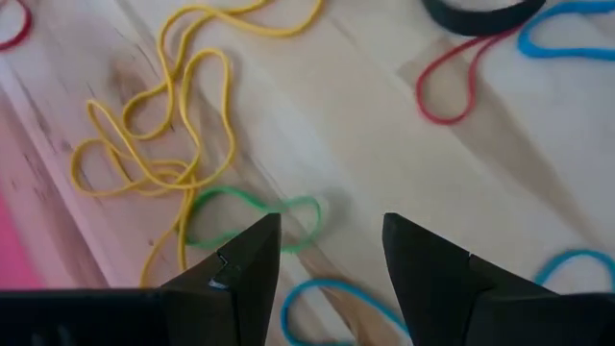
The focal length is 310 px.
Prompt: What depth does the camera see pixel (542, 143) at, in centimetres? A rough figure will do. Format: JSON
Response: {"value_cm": 14}

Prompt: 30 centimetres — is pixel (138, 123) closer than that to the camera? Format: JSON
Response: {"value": true}

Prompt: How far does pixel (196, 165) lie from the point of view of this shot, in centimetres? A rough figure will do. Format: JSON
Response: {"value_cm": 16}

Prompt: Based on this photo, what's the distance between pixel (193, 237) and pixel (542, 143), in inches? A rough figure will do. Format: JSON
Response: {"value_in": 7}

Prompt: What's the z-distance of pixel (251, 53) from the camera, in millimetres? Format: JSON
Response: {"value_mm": 173}

